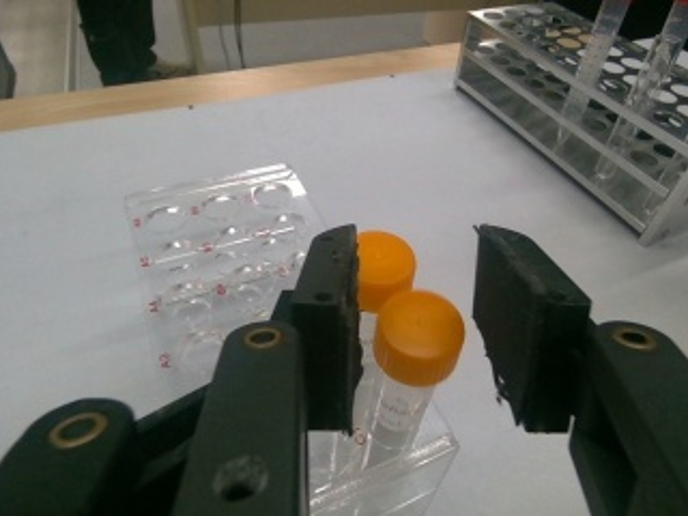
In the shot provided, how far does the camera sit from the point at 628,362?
2.46 inches

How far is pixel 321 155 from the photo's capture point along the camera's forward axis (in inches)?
14.54

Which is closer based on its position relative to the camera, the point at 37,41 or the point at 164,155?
the point at 164,155

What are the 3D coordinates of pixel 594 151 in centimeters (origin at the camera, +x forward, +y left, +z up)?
(33.9, -18.8, 8.0)

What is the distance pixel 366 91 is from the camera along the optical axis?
1.477 ft

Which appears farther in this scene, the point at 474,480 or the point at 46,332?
the point at 46,332

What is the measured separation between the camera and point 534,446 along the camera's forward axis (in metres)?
0.211

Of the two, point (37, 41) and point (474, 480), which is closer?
point (474, 480)

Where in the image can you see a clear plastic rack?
[213,231]

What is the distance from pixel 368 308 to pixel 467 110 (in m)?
0.368

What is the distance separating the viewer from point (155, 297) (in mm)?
177

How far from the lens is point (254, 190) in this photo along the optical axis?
0.224 m

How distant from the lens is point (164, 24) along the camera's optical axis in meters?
2.307

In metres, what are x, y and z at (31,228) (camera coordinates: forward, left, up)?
(0.301, 0.195, 0.018)

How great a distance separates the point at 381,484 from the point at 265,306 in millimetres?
75

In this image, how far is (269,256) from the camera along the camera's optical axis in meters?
0.196

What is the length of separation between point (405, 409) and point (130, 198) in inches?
6.49

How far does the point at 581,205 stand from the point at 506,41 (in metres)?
0.153
